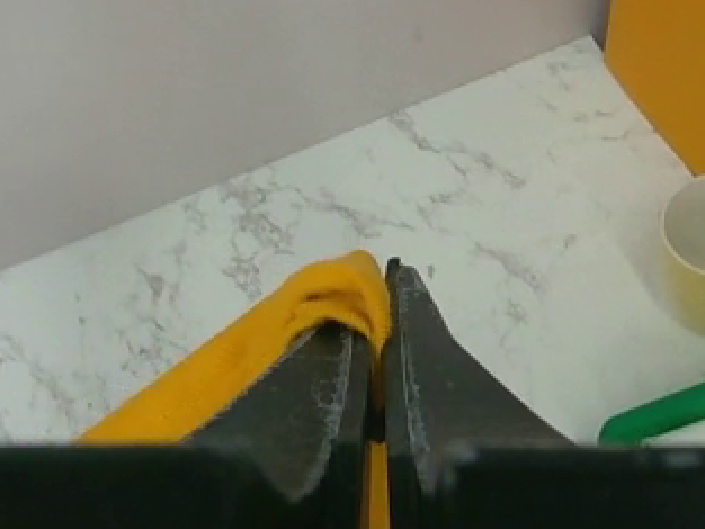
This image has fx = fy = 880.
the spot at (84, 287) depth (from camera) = 791 millimeters
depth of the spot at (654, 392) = 607 millimeters
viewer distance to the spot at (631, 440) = 538 millimeters
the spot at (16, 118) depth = 696 millimeters
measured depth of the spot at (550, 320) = 655 millimeters
